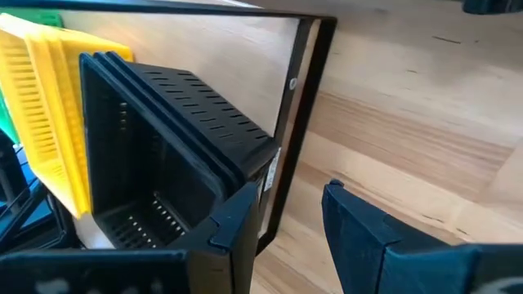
So is the green basket at (46, 17) left of the fingers, or right of them? That's left.
How much does the wrist need to advance for the fingertips to be even with the yellow basket at (41, 48)? Roughly 8.6 cm ahead of the tips.
For alignment with the yellow basket at (41, 48), how much vertical motion in the tool frame does the gripper need? 5.6 cm up in the tool frame.
left or right of the jaws: the yellow basket at (41, 48) Confirmed: left.
What's the remaining forward stroke to the green basket at (46, 17)? Approx. 22.2 cm.
